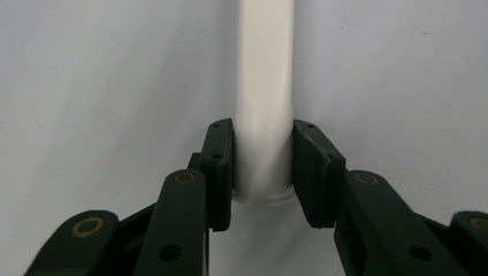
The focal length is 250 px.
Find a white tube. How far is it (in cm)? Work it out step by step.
Position in the image: (262, 121)
Endpoints: (236, 102), (290, 102)
Size in pixels = 290 - 236 = 54 px
Physical size: about 1.9 cm
Depth = focal length * physical size / size in pixels = 250 * 1.9 / 54 = 8.8 cm
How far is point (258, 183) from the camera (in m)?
0.091
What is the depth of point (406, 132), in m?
0.105
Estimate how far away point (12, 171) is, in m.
0.122
